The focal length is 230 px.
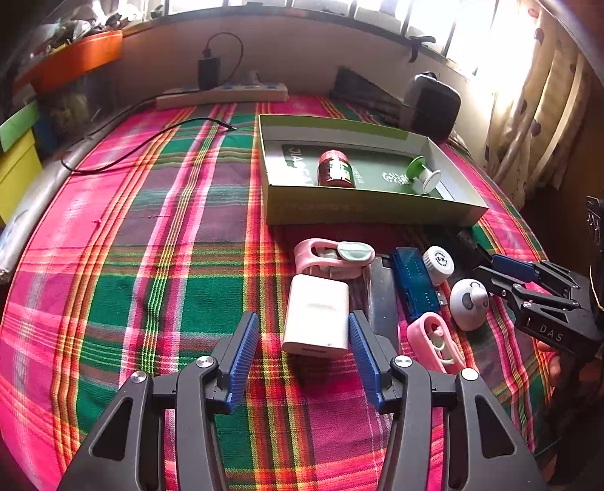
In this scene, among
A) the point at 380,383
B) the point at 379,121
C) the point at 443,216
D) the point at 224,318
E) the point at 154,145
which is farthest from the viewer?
the point at 379,121

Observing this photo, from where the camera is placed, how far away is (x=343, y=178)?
165 mm

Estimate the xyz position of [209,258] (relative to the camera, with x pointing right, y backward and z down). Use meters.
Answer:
(-0.061, -0.147, 0.001)

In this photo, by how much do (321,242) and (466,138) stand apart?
0.722 metres

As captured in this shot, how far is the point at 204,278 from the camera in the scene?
0.453 ft

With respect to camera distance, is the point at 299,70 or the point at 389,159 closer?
the point at 389,159

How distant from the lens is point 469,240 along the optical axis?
6.90 inches

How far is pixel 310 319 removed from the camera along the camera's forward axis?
0.112 metres

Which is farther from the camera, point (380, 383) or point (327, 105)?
point (327, 105)

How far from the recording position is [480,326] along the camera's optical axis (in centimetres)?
14.5

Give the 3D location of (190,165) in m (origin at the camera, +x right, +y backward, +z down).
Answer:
(-0.114, -0.208, -0.093)

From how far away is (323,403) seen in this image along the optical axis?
105 millimetres

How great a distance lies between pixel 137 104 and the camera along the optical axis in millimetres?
309

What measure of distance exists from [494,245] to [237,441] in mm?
317

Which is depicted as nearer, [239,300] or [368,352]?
[368,352]

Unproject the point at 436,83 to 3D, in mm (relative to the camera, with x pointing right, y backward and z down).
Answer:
(246, -281, -314)

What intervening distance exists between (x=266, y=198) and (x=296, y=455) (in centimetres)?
15.8

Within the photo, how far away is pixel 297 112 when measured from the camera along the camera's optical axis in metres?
0.342

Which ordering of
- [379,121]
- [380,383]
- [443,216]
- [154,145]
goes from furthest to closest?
[379,121] > [154,145] > [443,216] > [380,383]

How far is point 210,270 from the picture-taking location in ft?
0.468

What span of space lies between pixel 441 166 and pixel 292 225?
0.784ft

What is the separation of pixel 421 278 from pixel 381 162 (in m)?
0.173

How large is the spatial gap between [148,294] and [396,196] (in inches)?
7.46
